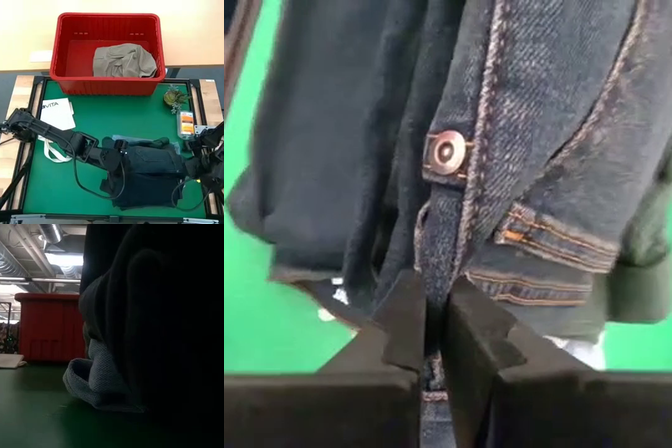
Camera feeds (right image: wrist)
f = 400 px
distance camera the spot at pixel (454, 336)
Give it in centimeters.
Roughly 8.8 cm.
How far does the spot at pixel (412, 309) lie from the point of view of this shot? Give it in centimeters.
I'd say 7.7 cm.
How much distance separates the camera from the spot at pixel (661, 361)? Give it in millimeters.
About 389 mm from the camera.
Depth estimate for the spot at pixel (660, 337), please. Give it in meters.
0.390 m from the camera.
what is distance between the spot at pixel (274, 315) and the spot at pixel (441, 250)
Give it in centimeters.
About 29.4 cm apart.
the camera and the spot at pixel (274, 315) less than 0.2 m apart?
No
